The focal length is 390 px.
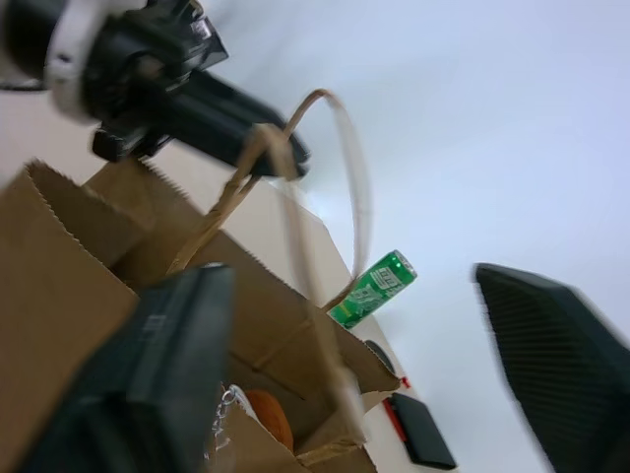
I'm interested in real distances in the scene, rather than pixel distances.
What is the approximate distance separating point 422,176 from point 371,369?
0.522m

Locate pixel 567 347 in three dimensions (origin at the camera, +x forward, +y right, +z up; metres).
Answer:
(0.068, 0.045, -0.020)

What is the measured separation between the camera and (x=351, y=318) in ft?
1.884

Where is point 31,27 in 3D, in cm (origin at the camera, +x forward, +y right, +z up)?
(15.8, -11.5, 8.7)

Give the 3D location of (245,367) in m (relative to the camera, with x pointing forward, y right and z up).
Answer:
(0.326, -0.055, -0.110)

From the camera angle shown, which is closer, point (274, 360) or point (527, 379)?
point (527, 379)

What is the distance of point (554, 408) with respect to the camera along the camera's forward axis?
2.83 inches

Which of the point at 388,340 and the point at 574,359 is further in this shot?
the point at 388,340

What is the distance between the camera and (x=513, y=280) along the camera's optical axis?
0.084 metres

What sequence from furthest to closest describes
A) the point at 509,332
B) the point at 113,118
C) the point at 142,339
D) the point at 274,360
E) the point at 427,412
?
1. the point at 427,412
2. the point at 274,360
3. the point at 113,118
4. the point at 509,332
5. the point at 142,339

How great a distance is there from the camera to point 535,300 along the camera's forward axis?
76mm

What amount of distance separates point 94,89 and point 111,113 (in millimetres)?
12

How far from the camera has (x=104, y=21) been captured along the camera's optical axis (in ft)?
0.537

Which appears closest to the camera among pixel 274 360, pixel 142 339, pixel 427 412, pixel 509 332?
pixel 142 339

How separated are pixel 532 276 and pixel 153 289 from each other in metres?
0.079

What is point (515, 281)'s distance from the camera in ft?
0.271

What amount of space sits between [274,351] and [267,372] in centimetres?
2.4

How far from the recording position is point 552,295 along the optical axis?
7.3cm

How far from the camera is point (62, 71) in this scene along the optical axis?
0.165m

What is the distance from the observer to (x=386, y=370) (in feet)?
1.084

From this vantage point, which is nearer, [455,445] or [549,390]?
[549,390]

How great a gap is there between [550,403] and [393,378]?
0.900 ft

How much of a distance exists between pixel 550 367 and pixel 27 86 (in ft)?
0.804
